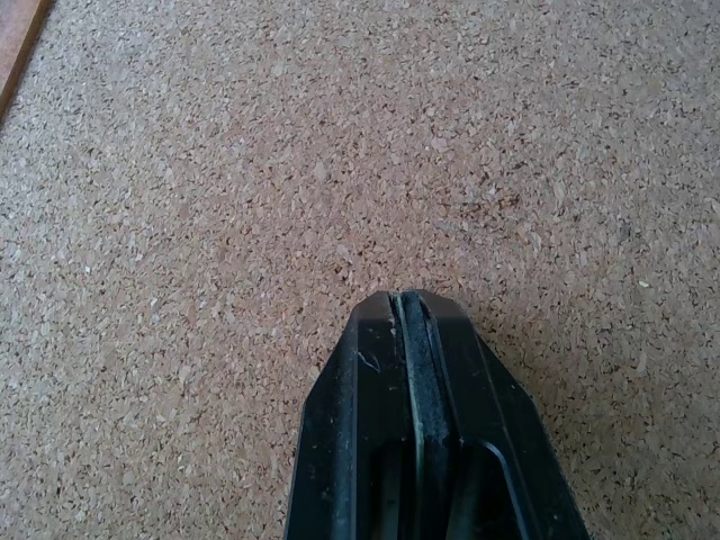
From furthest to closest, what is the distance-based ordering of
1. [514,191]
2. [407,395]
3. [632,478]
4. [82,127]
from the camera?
[82,127]
[514,191]
[632,478]
[407,395]

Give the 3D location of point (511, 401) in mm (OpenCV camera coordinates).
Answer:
(22, 18, 64)

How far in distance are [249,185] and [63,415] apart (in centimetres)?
7.5

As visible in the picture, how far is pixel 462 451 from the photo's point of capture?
0.057 metres

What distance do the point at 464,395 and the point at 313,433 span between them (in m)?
0.022

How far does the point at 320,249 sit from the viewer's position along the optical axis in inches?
4.47

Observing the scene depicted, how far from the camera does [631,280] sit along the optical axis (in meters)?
0.100

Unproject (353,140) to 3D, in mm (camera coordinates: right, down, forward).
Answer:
(-2, -36, 121)

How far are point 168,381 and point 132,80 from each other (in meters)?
0.097

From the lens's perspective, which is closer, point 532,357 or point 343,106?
point 532,357

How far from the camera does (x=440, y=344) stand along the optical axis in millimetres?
71

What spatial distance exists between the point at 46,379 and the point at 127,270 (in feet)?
0.112

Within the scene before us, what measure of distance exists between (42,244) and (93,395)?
4.8 cm

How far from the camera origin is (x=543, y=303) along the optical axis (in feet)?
0.334

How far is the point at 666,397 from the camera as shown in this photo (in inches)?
3.63

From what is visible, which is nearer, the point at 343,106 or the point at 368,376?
the point at 368,376

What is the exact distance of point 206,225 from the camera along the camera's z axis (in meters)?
0.120

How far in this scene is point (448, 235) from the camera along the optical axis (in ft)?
0.360

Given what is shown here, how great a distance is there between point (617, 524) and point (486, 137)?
0.304 ft

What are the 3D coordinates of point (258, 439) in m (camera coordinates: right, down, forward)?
(-0.023, 0.038, 0.102)

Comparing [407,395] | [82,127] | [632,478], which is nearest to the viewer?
[407,395]

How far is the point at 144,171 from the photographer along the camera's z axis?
0.420 feet

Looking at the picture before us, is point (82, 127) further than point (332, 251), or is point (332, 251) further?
point (82, 127)
